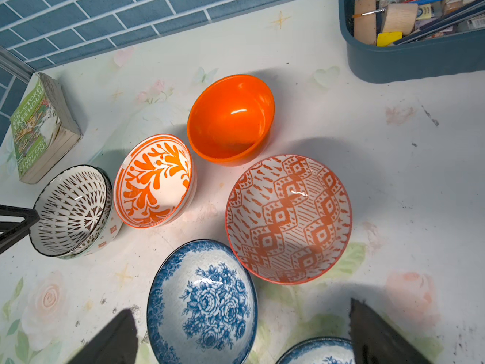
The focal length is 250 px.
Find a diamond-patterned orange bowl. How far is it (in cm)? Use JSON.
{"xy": [289, 205], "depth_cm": 28.0}
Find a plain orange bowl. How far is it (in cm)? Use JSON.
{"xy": [232, 112], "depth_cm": 33.8}
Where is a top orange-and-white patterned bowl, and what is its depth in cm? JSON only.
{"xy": [155, 182], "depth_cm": 34.5}
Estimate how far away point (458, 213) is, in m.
0.233
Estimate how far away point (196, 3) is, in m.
0.465
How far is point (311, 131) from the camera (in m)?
0.313
